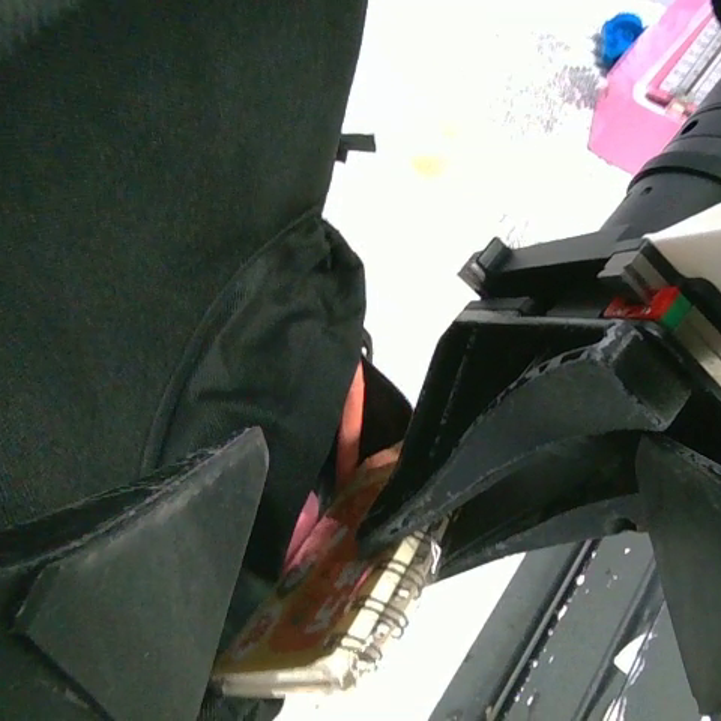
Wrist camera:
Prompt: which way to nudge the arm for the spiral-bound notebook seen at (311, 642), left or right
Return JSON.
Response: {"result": "left"}

